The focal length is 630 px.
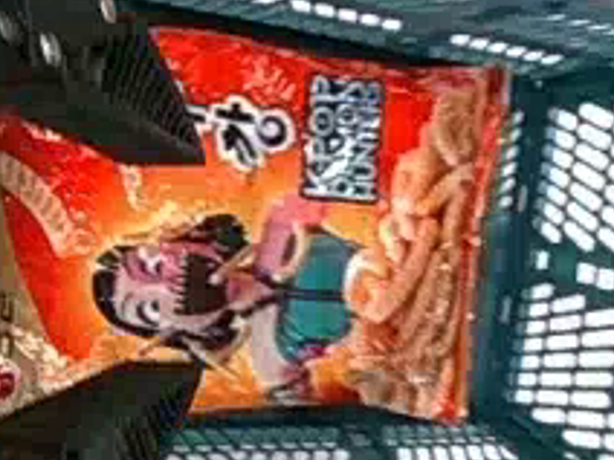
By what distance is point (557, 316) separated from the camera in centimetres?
28.3

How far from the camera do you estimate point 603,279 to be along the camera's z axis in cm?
25.4

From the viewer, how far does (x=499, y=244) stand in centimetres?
32.4

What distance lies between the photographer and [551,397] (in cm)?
28.1
